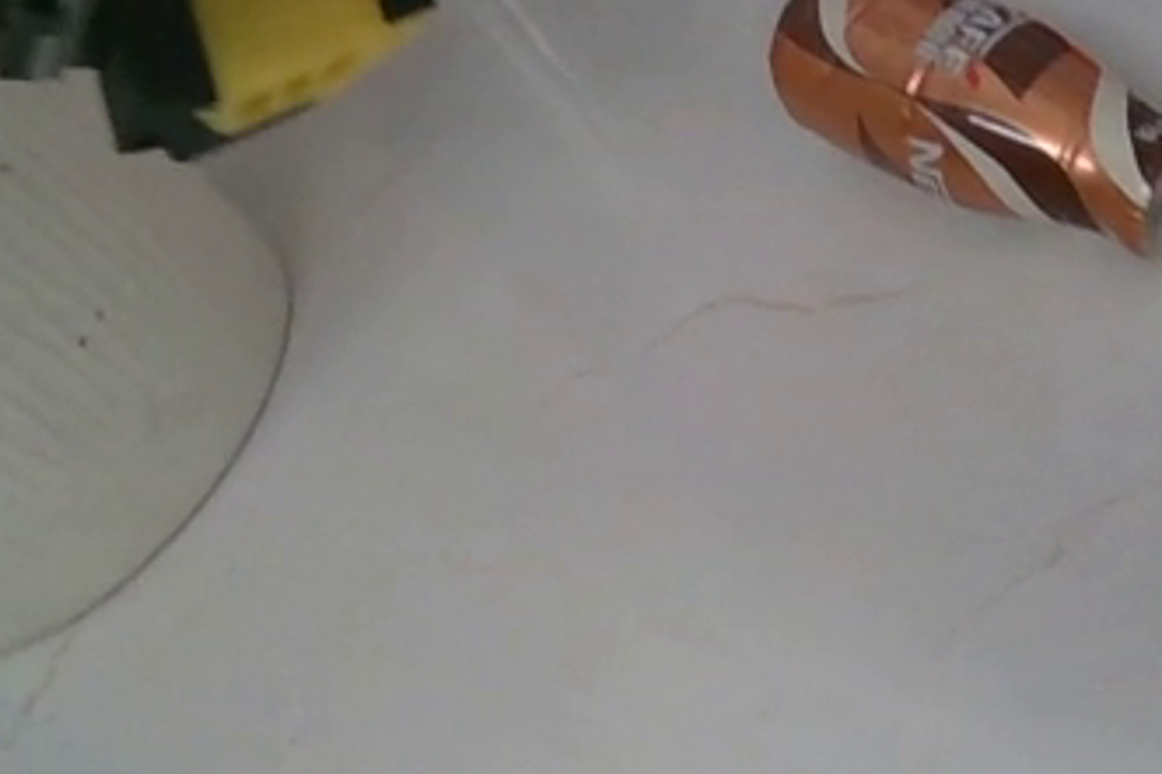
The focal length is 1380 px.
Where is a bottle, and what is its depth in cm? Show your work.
Location: (908, 68)
Opposite edges: (1002, 213), (1077, 51)
Size in pixels = sqrt((1077 - 1002)**2 + (213 - 51)**2) = 179 px
Real size ~ 4.8 cm
Distance = focal length * real size / size in pixels = 1380 * 4.8 / 179 = 37.0 cm
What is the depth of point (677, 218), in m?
0.491
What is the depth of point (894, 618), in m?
0.355
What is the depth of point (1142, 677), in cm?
31.6
